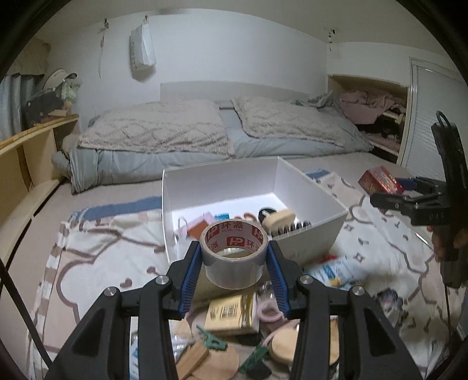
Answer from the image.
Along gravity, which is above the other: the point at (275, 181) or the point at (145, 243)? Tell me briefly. The point at (275, 181) is higher.
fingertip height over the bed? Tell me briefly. The drop is 169 millimetres.
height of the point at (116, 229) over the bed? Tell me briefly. Its height is 22 millimetres.
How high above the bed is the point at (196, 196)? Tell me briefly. Its height is 39 millimetres.
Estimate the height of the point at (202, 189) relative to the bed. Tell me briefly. Its height is 57 millimetres.
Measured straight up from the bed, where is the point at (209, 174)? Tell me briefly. Its height is 95 millimetres.
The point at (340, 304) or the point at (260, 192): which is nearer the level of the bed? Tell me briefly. It's the point at (260, 192).
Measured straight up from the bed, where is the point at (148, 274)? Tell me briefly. It's 0 millimetres up.
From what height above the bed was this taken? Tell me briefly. It's 267 millimetres up.
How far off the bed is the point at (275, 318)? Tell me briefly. Its height is 40 millimetres.
